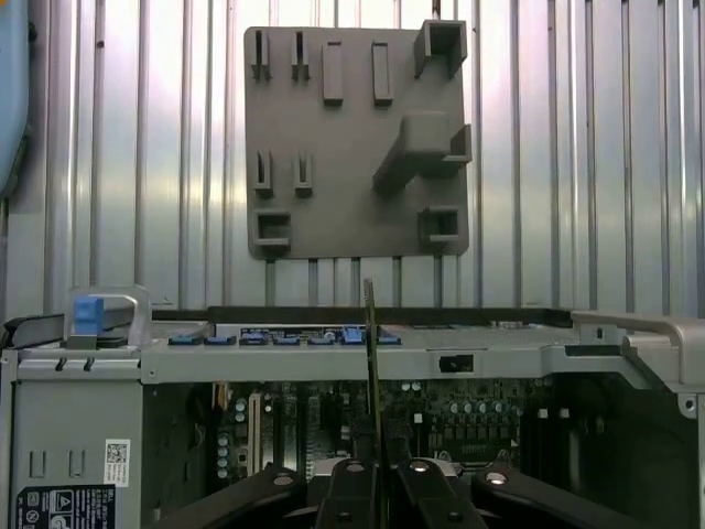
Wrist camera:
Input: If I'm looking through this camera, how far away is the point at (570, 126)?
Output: 43.6 cm
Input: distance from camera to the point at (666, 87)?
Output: 44.6 cm
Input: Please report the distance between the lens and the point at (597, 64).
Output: 44.0 cm
